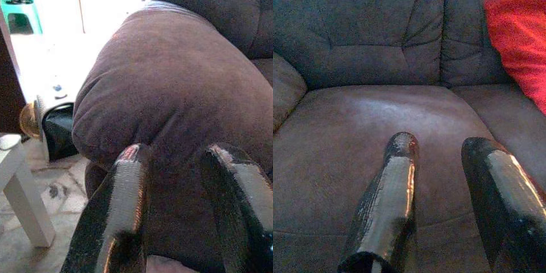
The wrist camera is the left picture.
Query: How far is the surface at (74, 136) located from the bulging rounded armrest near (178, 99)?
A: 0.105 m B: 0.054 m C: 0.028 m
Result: A
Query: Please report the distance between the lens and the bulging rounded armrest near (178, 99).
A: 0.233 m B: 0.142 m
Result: A
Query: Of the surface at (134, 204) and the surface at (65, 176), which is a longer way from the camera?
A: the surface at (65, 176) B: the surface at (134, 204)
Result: A
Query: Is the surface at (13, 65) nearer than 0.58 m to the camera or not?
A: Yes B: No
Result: B
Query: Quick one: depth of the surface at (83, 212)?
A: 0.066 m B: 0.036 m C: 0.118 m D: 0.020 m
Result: A
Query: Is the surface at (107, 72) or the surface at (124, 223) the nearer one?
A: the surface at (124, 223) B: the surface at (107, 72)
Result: A
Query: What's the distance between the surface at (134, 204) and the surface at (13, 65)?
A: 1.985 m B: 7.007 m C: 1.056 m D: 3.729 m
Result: C
